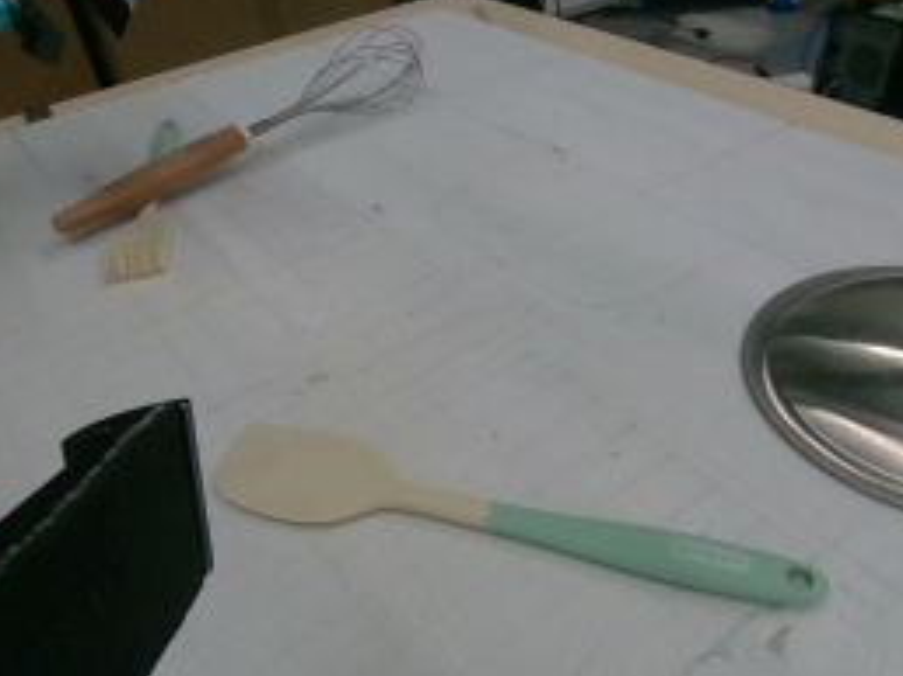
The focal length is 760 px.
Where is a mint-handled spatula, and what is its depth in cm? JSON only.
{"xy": [299, 474], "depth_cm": 27.8}
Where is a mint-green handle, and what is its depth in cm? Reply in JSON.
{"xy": [698, 562], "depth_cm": 23.0}
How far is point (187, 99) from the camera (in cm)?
58.2
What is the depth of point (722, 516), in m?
0.250
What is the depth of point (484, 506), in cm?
25.8
